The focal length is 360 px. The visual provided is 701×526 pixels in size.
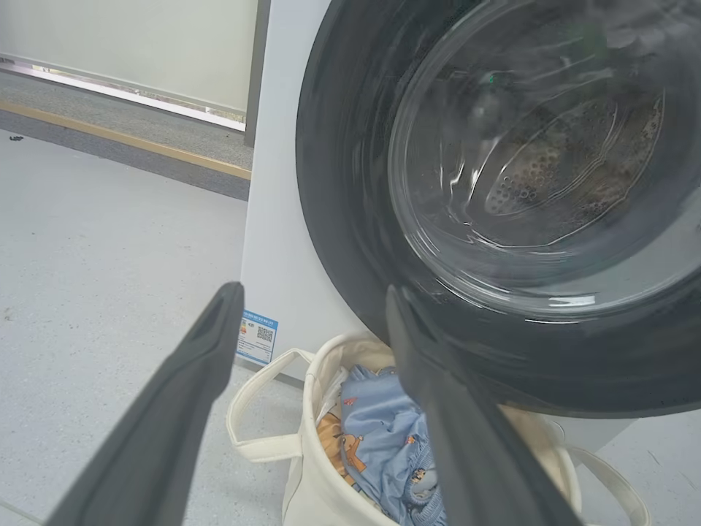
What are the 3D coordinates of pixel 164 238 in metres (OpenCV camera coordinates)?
(-0.514, -0.067, 0.961)

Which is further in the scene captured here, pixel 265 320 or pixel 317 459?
pixel 265 320

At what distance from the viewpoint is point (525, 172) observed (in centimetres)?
43.1

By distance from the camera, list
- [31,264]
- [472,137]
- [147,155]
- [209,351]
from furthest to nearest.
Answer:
[147,155], [31,264], [472,137], [209,351]

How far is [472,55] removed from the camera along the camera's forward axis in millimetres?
366

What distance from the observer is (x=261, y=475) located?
0.523 meters

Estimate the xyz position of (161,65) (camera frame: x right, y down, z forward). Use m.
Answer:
(-0.761, -0.795, 1.363)

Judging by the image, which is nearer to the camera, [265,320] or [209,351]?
[209,351]

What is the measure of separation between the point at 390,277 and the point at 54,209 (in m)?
1.018

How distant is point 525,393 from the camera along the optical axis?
1.382 feet

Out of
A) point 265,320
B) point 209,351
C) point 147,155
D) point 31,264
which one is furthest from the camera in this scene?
point 147,155

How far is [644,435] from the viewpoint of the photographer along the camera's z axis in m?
0.779

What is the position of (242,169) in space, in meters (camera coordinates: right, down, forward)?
(-0.373, -0.320, 1.209)

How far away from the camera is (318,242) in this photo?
0.453 m

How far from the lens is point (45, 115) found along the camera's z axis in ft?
3.938

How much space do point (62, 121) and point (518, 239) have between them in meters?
1.541

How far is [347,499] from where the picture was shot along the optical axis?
32.2cm

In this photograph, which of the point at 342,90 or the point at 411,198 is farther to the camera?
the point at 411,198

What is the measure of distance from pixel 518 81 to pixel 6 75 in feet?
6.821

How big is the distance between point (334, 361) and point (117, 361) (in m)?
0.408

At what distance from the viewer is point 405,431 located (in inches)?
16.41

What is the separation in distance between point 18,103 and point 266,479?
1590 mm

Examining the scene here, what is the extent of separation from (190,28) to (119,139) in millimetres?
496
